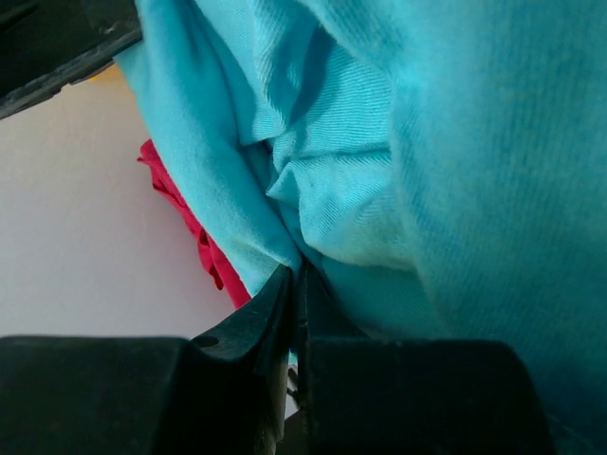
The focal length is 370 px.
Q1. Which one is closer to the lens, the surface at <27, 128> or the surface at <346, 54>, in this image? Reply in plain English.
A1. The surface at <346, 54> is closer.

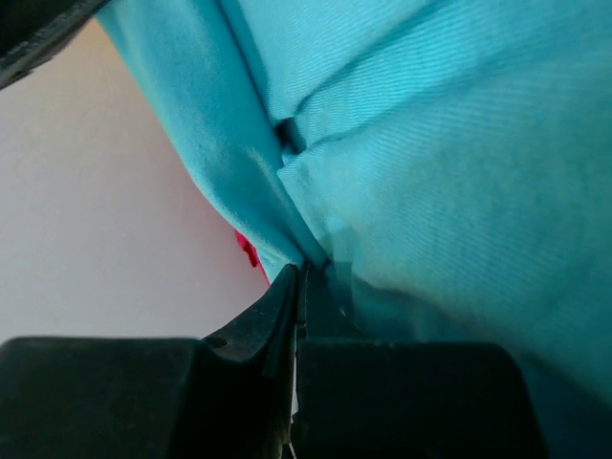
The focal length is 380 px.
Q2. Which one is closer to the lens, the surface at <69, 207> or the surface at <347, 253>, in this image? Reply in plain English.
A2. The surface at <347, 253> is closer.

